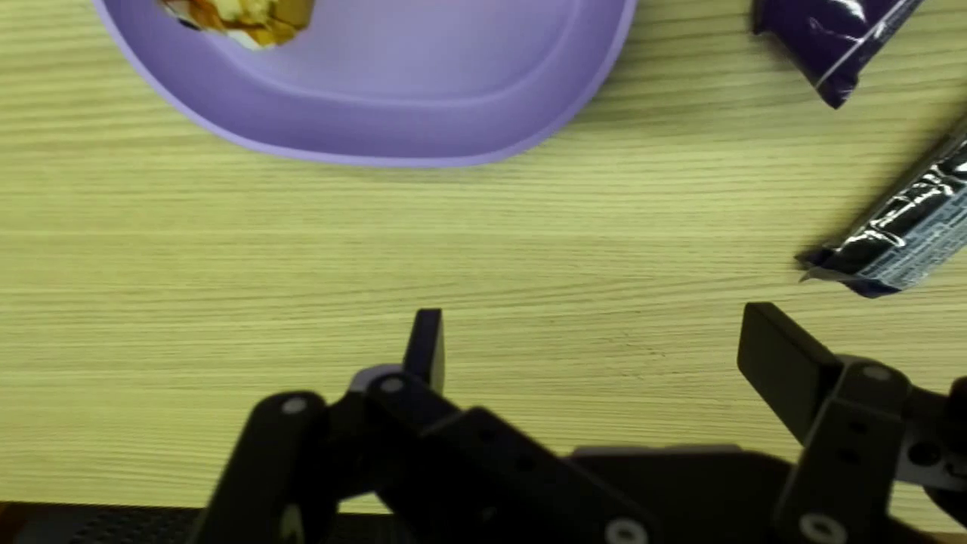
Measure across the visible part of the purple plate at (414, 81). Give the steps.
True size ≈ 16.5 cm
Opposite edges: (150, 83), (600, 83)
Apparent size = 600 - 150 = 450 px
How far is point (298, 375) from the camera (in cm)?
32.7
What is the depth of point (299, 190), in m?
0.26
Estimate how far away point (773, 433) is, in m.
0.31
